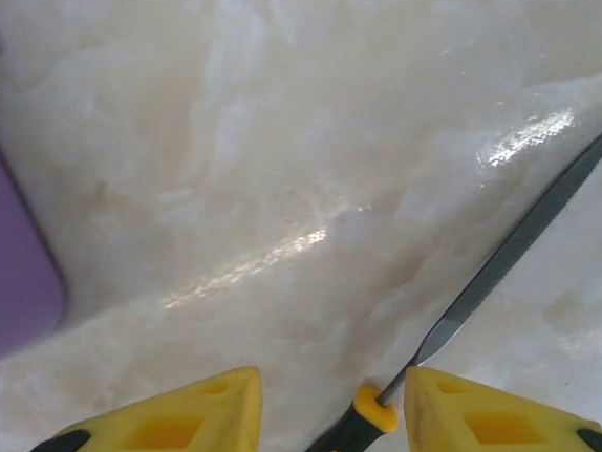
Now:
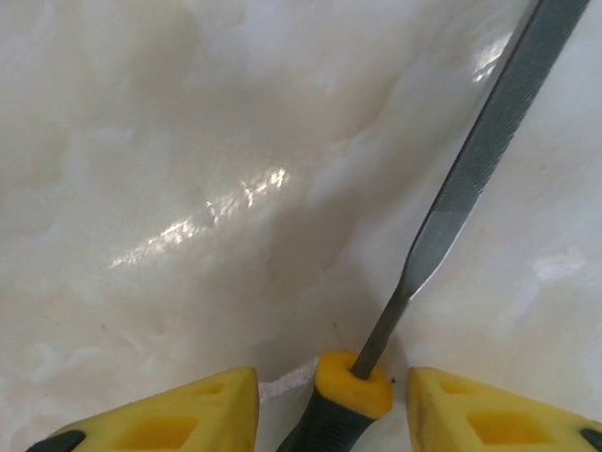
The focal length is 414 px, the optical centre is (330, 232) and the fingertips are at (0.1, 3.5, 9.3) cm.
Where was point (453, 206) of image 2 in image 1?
[454, 317]
